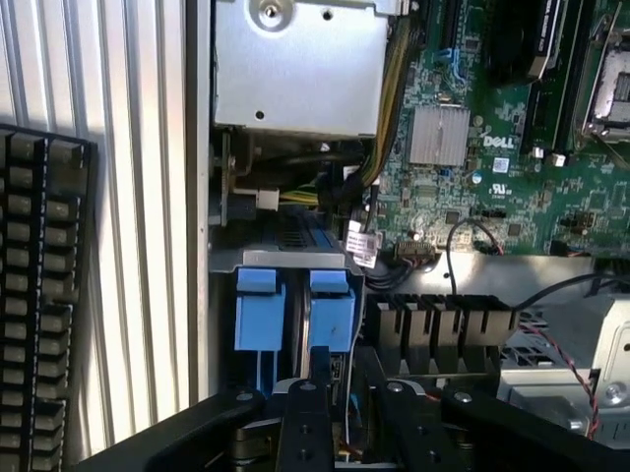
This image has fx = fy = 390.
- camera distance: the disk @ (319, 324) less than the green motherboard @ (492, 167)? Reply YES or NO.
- YES
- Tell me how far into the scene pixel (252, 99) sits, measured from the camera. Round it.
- 14 cm
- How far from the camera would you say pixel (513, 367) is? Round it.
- 27 cm
